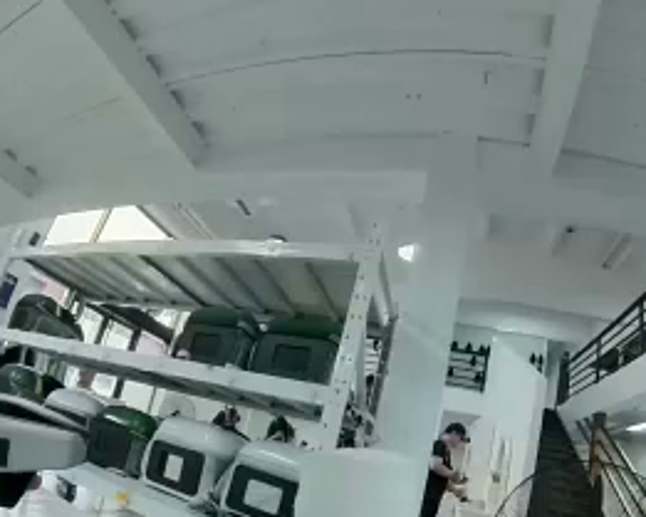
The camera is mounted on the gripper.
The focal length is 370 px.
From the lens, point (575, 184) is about 5 ft away.
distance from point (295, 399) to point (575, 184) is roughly 5 ft
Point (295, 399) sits 3 ft from the camera.
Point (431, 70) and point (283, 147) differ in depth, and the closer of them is point (431, 70).
